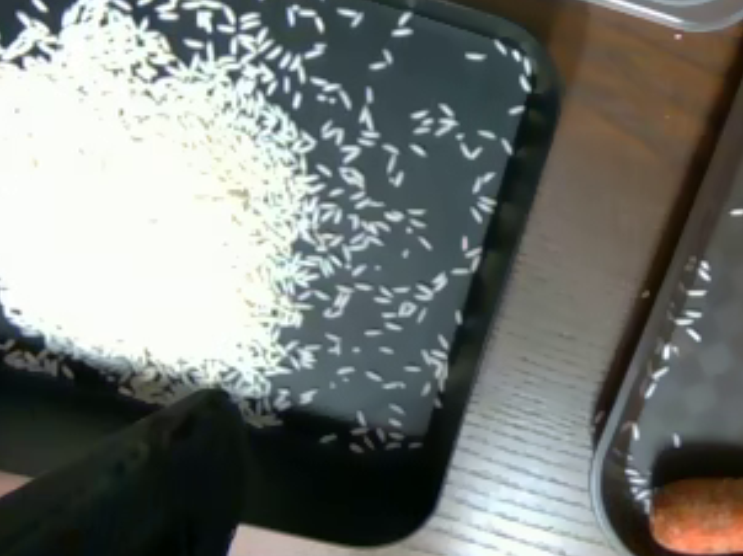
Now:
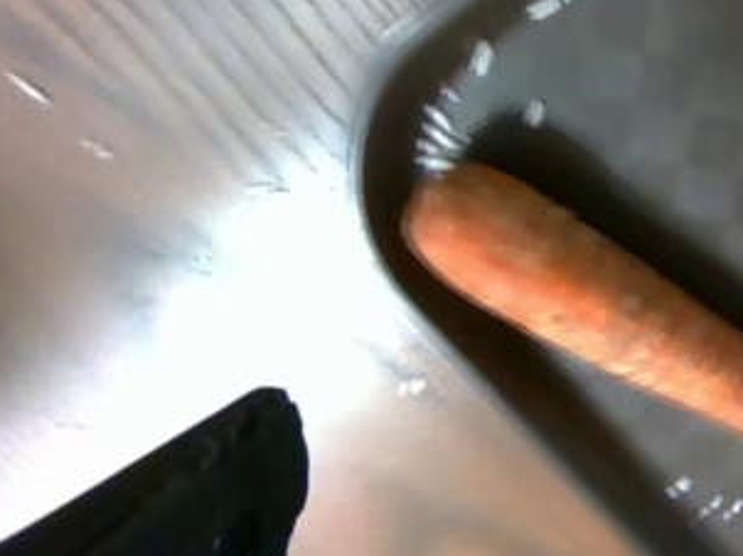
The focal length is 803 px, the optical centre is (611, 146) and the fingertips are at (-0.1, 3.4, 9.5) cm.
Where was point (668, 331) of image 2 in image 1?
out of view
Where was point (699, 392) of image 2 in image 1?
out of view
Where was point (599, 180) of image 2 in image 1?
[727, 449]
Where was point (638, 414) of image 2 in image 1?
out of view
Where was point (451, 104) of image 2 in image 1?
[631, 462]
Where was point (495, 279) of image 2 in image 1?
[714, 538]
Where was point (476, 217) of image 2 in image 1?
[684, 515]
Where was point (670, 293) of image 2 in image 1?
out of view
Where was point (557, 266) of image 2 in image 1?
[737, 512]
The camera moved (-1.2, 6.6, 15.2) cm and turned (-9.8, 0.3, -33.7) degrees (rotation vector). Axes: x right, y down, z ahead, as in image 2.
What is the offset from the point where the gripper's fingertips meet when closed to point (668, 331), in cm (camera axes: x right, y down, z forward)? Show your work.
Match in image 1: out of view, so can't triangulate
Depth by eye ~ 17.8 cm
Right of the camera = (x - centre x) * depth / focal length = (668 - 611) * 17.8 / 803 = 1.3 cm
Down from the camera = (y - centre y) * depth / focal length = (331 - 146) * 17.8 / 803 = 4.1 cm
From the fingertips = (right, down, depth) - fingertips = (1.3, 4.1, 17.8) - (-0.1, 3.4, 9.5) = (1.4, 0.7, 8.3) cm
Would the fingertips close on that exact spot? no
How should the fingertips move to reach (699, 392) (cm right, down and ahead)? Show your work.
Match in image 1: out of view, so can't triangulate
Depth by eye ~ 18.4 cm
Right of the camera = (x - centre x) * depth / focal length = (699 - 611) * 18.4 / 803 = 2.0 cm
Down from the camera = (y - centre y) * depth / focal length = (392 - 146) * 18.4 / 803 = 5.6 cm
From the fingertips = (right, down, depth) - fingertips = (2.0, 5.6, 18.4) - (-0.1, 3.4, 9.5) = (2.1, 2.2, 8.9) cm
Would the fingertips close on that exact spot? no
